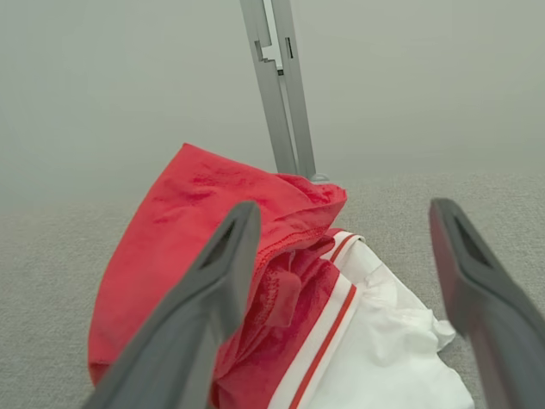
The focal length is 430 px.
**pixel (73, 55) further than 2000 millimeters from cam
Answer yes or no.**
No

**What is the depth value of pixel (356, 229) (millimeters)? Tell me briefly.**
382 millimeters or so.

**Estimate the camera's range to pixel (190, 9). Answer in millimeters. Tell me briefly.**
I'd say 726 millimeters.

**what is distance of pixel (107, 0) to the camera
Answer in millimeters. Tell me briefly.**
That's 752 millimeters.

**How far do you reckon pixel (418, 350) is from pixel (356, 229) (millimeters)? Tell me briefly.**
About 162 millimeters apart.

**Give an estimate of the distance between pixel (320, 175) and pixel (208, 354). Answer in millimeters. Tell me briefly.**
~740 millimeters

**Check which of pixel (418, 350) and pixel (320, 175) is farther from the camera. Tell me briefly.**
Looks like pixel (320, 175).

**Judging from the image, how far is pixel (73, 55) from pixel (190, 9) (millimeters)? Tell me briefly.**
About 249 millimeters apart.

